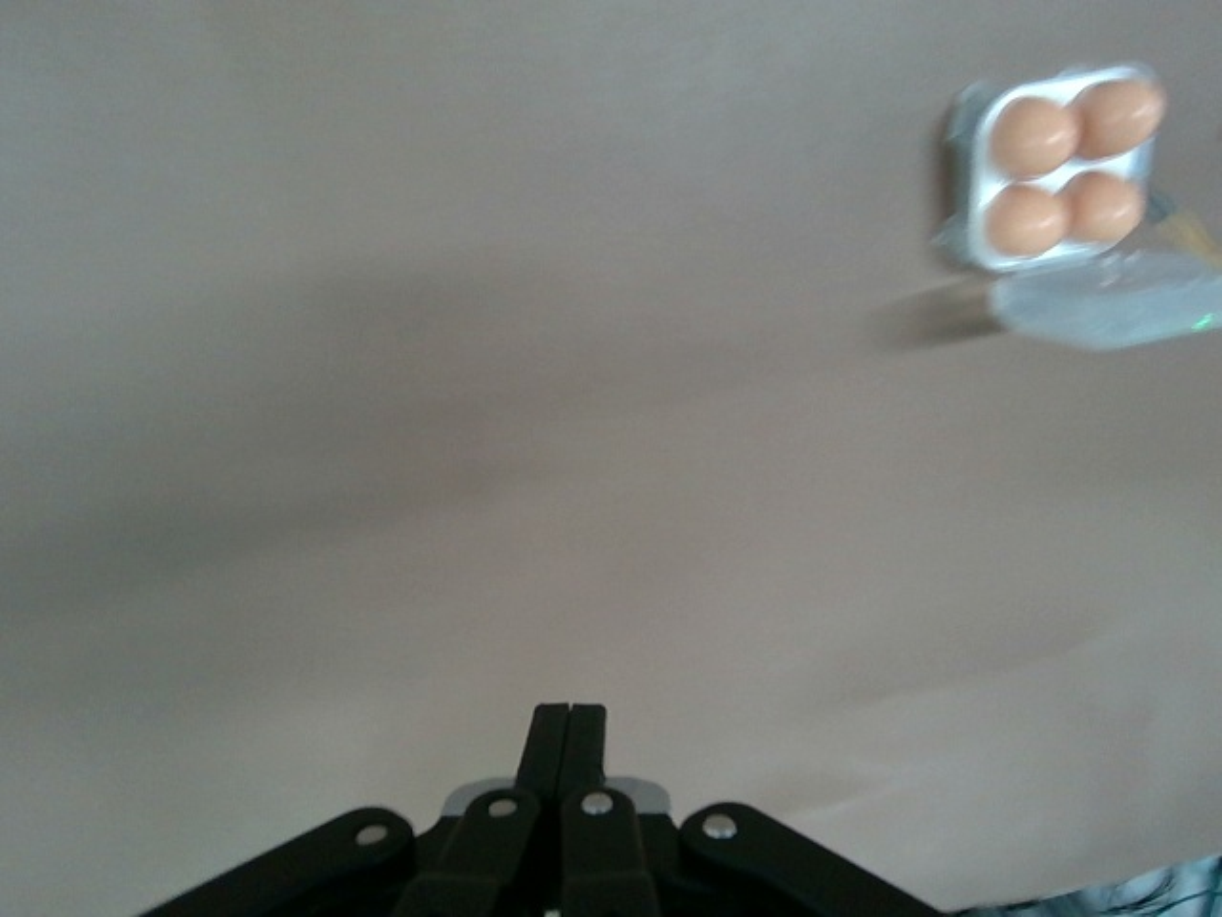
[request] Quick check: width of the egg at pixel (1037, 132) (centimeters)? Reply in plain English.
[reply] Just about 4.6 cm.
[request] Let me know the depth of the egg at pixel (1037, 132). Report lengths in centimeters. Reply in plain English.
[reply] About 39.4 cm.
